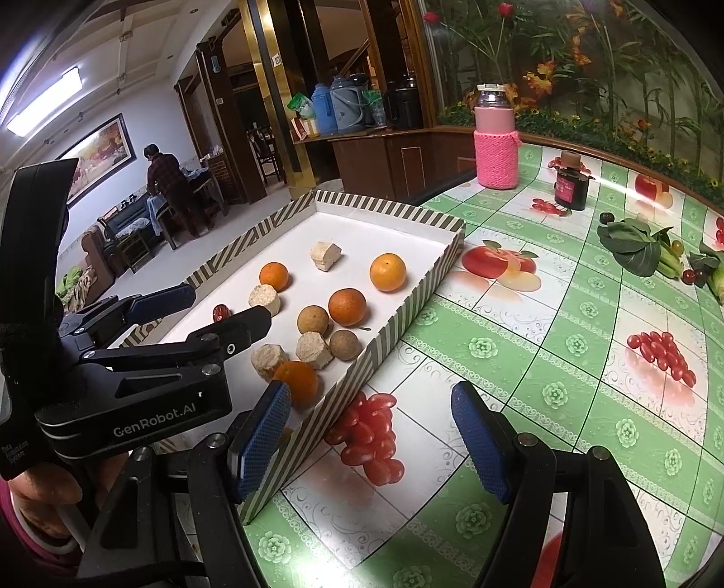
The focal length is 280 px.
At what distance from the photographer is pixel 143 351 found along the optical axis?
0.276ft

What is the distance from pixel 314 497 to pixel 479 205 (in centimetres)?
40.4

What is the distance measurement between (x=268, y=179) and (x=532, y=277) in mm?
4585

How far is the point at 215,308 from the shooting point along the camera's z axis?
240mm

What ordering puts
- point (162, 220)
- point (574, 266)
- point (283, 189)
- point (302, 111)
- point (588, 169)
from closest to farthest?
point (574, 266) → point (588, 169) → point (302, 111) → point (162, 220) → point (283, 189)

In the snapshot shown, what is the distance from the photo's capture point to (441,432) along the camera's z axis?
0.511 feet

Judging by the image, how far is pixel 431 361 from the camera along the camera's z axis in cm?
19.7

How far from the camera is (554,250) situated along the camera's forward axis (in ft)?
0.866

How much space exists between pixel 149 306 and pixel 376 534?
20.0cm

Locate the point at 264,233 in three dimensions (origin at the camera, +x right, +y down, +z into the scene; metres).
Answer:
(-0.131, -0.098, 0.323)

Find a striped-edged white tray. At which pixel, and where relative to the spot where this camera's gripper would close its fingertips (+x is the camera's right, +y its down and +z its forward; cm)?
(398, 317), offset (1.9, -3.2, 6.5)

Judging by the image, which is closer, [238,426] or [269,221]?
[238,426]

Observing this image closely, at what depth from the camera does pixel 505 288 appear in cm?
23.6

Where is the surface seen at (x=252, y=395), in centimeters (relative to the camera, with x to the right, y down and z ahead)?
(-8.9, 6.4, 19.2)

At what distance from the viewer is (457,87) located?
984 mm

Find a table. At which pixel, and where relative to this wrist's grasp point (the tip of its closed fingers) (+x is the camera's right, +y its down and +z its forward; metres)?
(566, 344), offset (0.154, -0.011, 0.049)

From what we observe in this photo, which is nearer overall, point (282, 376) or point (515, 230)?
point (282, 376)

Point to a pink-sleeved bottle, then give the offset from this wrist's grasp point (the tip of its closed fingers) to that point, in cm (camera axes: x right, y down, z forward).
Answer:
(496,154), offset (20.3, -28.9, 23.4)

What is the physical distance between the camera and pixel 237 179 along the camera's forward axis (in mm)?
3099

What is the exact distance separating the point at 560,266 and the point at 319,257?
0.255 meters
